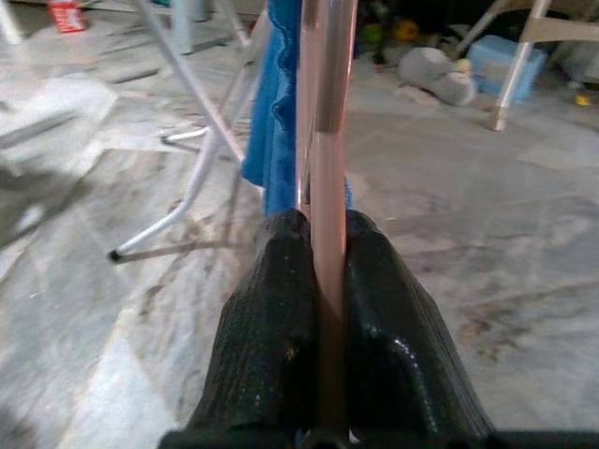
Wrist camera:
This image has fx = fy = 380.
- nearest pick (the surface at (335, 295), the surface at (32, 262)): The surface at (335, 295)
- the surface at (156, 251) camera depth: 0.980 metres
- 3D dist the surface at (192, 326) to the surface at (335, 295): 0.853 metres
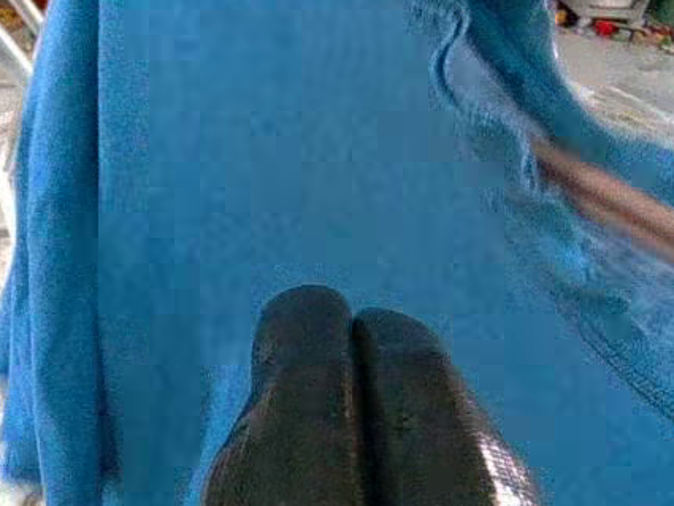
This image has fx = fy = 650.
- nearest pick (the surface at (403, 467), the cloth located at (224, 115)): The surface at (403, 467)
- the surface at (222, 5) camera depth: 0.149 metres
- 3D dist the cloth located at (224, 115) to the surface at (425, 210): 0.053 metres
